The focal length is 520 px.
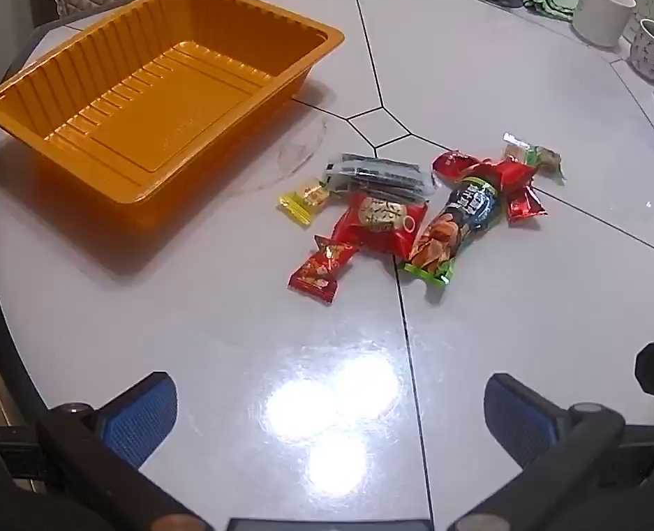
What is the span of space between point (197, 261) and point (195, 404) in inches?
4.36

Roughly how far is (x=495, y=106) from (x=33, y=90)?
0.47m

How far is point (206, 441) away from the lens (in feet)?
1.00

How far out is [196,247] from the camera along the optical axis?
386 mm

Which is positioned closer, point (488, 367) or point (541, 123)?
point (488, 367)

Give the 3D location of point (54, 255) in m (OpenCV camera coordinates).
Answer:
(-0.212, -0.007, 0.367)

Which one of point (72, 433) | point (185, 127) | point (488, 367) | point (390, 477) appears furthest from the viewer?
point (185, 127)

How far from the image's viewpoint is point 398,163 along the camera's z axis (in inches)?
16.66

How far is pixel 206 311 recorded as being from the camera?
1.169 ft

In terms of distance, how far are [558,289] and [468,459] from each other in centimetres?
16.8

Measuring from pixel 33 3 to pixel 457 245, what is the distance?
4.651 ft

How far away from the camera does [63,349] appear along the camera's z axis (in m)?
0.33

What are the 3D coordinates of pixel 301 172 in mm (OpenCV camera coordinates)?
(-22, -79, 439)

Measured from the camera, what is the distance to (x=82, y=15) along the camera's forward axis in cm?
56.9

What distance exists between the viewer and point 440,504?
29.7 cm

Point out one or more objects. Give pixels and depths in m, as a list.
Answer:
- small red packet [320, 271]: 0.364 m
- table [204, 341]: 0.344 m
- empty tray [162, 90]: 0.482 m
- snacks [414, 212]: 0.387 m

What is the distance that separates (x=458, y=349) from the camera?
0.36 metres
